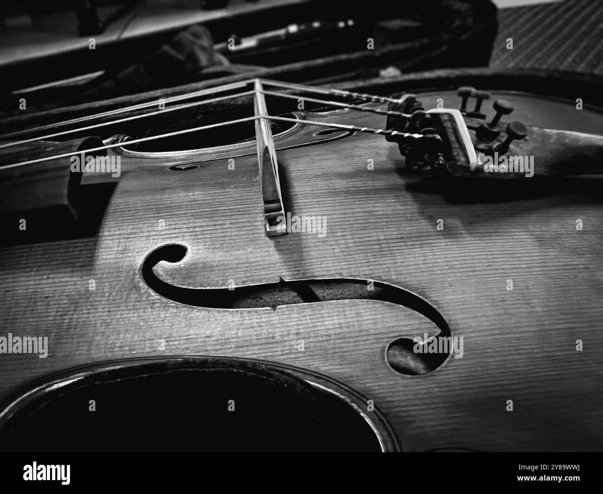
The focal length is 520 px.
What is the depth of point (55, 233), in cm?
12.8
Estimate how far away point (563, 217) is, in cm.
13.1
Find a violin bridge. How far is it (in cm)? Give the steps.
Pixel: (268, 168)
Endpoints: (256, 79), (277, 234)
Size in the image = √((277 - 256)² + (234 - 79)²) = 156 px
Real size ≈ 3.9 cm
Depth = focal length × real size / size in the image = 520 × 3.9 / 156 = 13.0 cm
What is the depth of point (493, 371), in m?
0.11
